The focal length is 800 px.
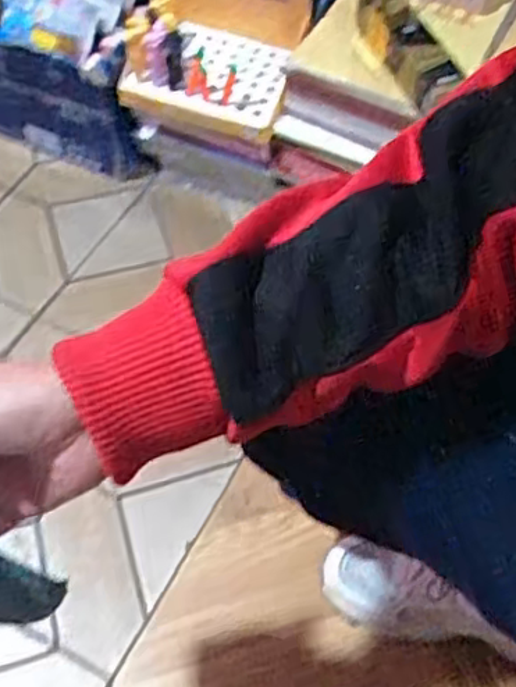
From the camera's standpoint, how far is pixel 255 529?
30.94 inches

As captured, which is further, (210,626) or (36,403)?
(210,626)

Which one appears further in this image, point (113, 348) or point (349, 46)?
point (349, 46)

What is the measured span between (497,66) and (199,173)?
2.299 feet

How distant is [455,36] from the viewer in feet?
2.92

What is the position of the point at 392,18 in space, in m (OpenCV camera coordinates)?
(0.148, -0.356, 0.871)

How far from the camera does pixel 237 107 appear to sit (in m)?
0.89

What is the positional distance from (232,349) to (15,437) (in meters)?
0.10

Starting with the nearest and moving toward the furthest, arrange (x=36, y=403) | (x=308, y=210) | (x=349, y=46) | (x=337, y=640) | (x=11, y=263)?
1. (x=36, y=403)
2. (x=308, y=210)
3. (x=337, y=640)
4. (x=349, y=46)
5. (x=11, y=263)

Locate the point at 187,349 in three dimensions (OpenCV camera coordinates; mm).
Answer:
(-32, 3, 367)

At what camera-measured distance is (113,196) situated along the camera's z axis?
1.01 meters

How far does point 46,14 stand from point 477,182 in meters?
0.89

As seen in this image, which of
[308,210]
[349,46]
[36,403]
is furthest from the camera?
[349,46]

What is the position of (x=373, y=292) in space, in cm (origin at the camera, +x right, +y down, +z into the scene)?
(5.5, -2.4, 37.4)

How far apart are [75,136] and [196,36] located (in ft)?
0.66

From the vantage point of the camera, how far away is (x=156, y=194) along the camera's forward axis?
1.00m

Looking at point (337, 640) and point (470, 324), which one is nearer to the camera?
point (470, 324)

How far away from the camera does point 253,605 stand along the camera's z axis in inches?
29.49

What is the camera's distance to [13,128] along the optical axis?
1065 millimetres

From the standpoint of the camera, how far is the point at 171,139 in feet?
3.24

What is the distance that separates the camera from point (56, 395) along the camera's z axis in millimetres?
348

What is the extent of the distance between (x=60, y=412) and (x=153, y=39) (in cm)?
62.8

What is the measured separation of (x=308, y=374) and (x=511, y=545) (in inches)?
7.92
